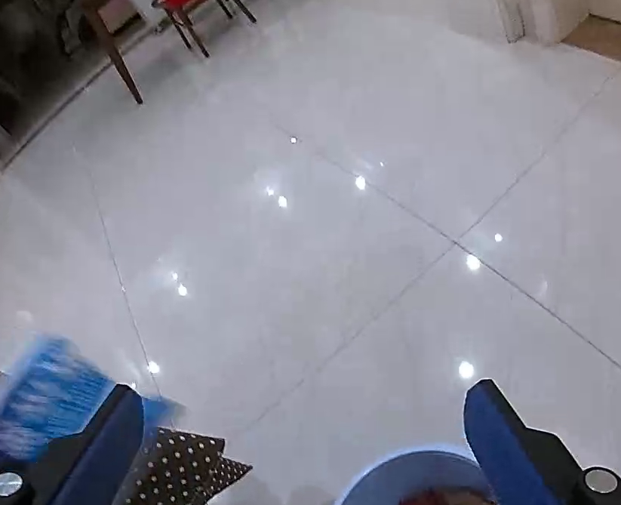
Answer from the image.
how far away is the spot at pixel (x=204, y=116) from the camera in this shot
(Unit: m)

Approx. 1.997 m.

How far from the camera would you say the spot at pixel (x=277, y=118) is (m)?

Approx. 1.676 m.

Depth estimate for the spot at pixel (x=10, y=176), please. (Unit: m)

Approx. 3.396 m.

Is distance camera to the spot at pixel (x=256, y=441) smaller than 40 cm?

No.

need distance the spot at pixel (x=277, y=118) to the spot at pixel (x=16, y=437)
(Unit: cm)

Approx. 162.8 cm.

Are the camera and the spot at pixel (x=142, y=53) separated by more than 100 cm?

Yes.

